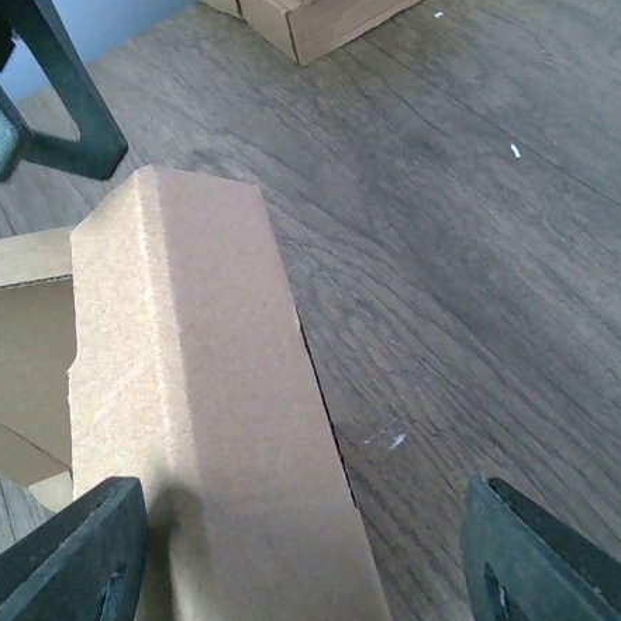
Q: tcp to the box near (164, 303) along the approach axis, how far
Answer in inches.
A: 1.2 in.
Q: up/down in my cam frame to face the box near (164, 303)
A: Up.
Q: Operator question: is the box near (164, 303) to the gripper's left in this view? Write 1 for yes and 0 for no.
A: 1
